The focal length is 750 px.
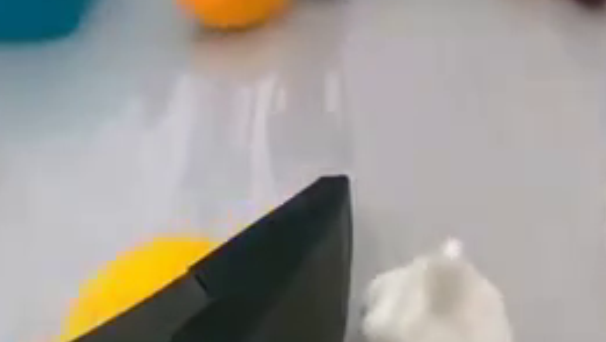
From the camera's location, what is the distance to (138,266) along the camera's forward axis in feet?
0.952

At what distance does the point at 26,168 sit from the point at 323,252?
34.4cm

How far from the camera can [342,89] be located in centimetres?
43.4

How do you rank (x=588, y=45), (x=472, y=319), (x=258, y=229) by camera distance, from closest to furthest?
(x=258, y=229) < (x=472, y=319) < (x=588, y=45)

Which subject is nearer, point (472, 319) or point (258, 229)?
point (258, 229)

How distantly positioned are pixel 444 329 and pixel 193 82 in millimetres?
231

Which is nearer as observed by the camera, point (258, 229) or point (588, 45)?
point (258, 229)

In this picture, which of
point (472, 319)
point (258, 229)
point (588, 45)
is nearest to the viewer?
point (258, 229)

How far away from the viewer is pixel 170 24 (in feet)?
1.628

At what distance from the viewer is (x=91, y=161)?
1.322 feet

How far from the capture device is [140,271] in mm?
290

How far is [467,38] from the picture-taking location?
1.525 feet

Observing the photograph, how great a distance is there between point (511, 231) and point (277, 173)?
12.0cm

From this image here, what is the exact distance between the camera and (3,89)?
454mm

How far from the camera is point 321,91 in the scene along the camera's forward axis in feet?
1.421

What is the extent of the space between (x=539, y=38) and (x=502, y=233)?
0.171 meters

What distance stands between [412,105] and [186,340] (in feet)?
1.191

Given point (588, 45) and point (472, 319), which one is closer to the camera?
point (472, 319)

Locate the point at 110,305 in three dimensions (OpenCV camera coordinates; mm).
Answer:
(-65, 46, 281)

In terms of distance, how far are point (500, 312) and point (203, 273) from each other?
22.5 centimetres

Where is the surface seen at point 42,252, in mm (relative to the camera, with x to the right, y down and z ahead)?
(-113, 34, 360)

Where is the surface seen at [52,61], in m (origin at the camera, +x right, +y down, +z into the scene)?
(-0.147, -0.067, 0.472)

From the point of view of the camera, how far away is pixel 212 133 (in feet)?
1.356
